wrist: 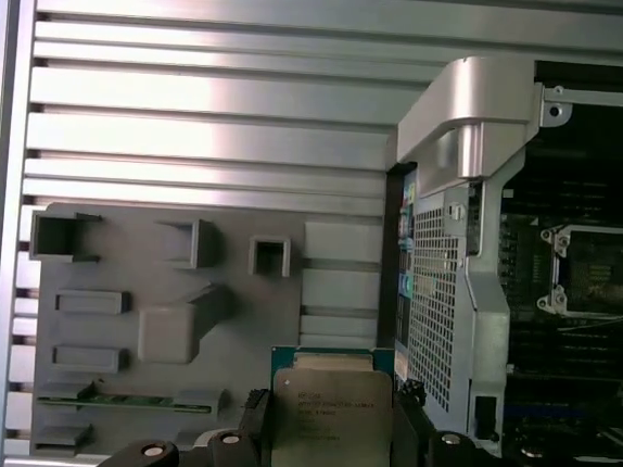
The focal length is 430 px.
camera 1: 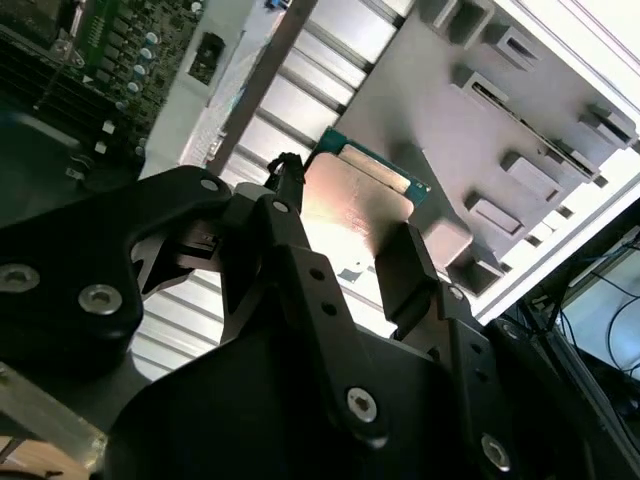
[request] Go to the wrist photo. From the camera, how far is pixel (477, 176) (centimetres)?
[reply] Approx. 20.6 cm
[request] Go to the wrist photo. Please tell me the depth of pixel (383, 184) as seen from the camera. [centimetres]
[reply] Approx. 37.0 cm
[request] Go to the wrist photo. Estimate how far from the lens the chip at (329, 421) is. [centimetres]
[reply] Approx. 15.2 cm
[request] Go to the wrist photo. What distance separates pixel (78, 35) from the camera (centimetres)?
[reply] Approx. 36.8 cm
